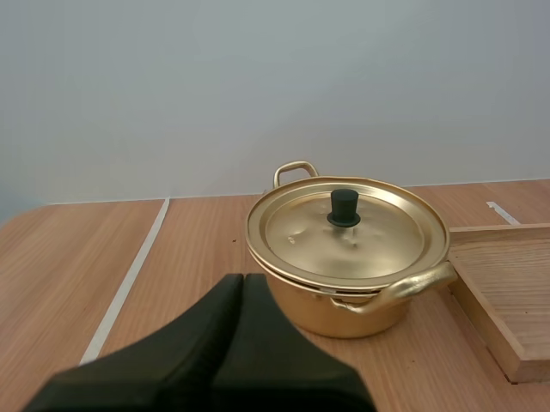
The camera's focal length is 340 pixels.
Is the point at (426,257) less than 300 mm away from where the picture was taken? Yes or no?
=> Yes
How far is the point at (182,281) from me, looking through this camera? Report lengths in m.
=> 0.338 m or so.
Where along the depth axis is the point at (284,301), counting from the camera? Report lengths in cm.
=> Its depth is about 27.2 cm.
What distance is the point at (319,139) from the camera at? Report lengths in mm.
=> About 459 mm from the camera.
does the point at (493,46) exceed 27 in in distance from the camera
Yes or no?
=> No
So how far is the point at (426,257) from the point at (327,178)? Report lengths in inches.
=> About 5.7 in, straight-line.
